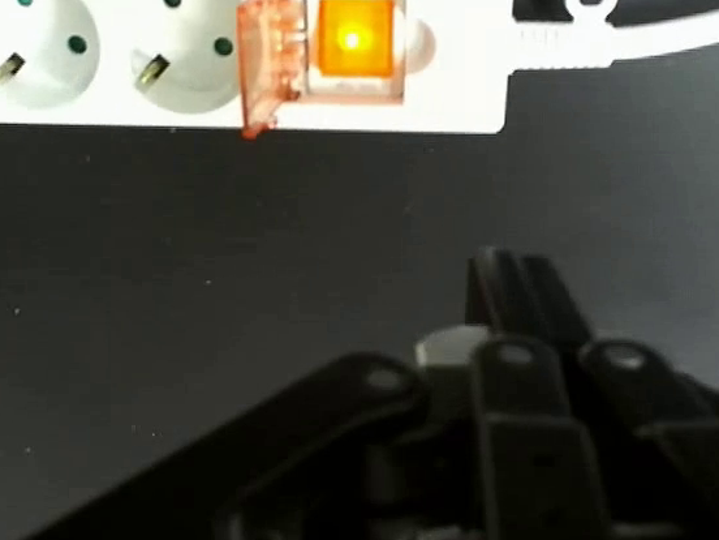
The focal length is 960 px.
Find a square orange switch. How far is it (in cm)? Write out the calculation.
Pixel: (354, 18)
Edges: (317, 37), (392, 37)
Apparent size = 392 − 317 = 75 px
Real size ≈ 2.0 cm
Depth = focal length × real size ÷ apparent size = 960 × 2.0 ÷ 75 = 25.6 cm
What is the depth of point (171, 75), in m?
0.269
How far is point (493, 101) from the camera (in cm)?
25.7
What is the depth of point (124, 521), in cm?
9.4
